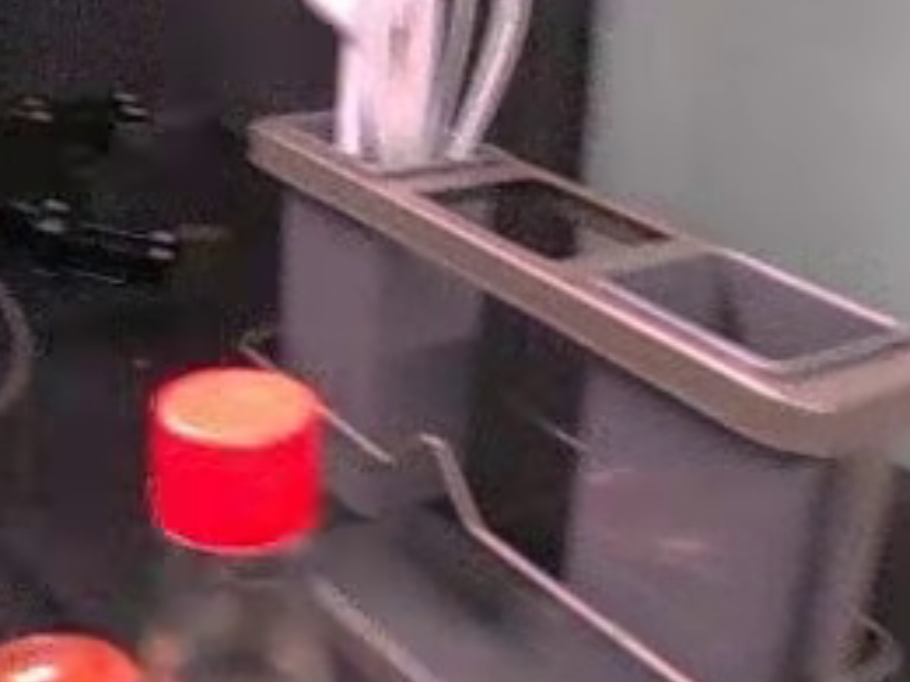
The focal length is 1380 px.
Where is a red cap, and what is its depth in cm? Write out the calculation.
Location: (229, 431)
Edge pixels: (236, 368), (236, 550)
Apparent size = 550 - 368 = 182 px
Physical size ≈ 3.4 cm
Depth = focal length × physical size / apparent size = 1380 × 3.4 / 182 = 25.8 cm
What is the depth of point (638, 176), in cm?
111.3
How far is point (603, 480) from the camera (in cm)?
35.1
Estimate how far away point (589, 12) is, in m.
1.098
